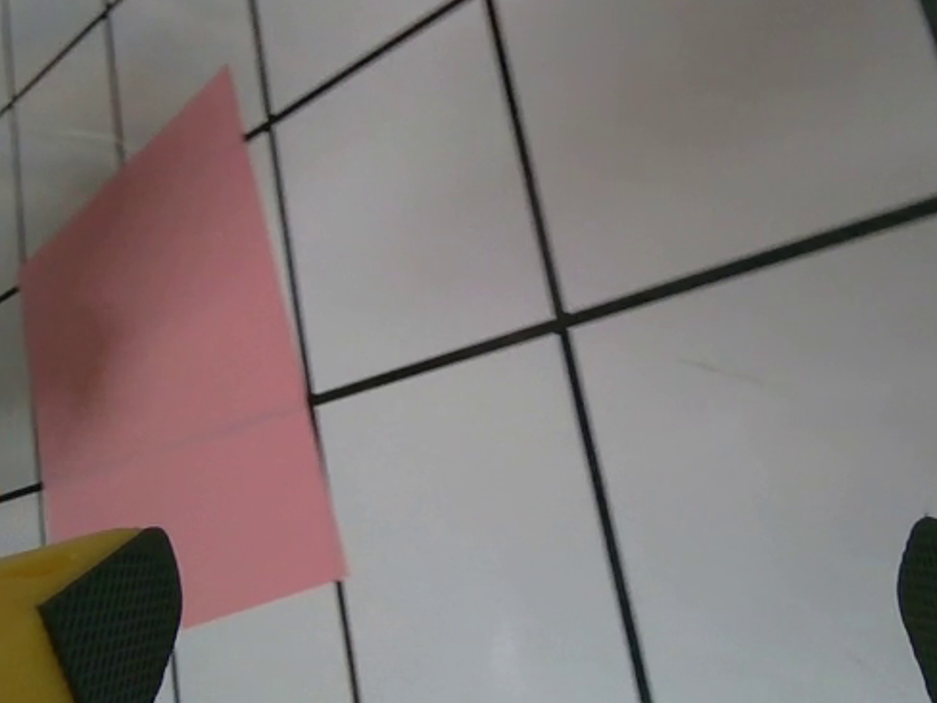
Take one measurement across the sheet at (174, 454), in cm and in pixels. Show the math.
Actual size ≈ 18.8 cm
Endpoints: (112, 180), (213, 620)
Apparent size = √((213 − 112)² + (620 − 180)²) = 451 px
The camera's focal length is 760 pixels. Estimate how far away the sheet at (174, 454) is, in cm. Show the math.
Distance from the camera = focal length × actual size / apparent size = 760 × 18.8 / 451 = 31.7 cm
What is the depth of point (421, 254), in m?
0.22
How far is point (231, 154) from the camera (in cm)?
28.1
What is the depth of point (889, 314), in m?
0.15
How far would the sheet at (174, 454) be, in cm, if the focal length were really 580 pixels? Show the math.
Distance from the camera = focal length × actual size / apparent size = 580 × 18.8 / 451 = 24.2 cm
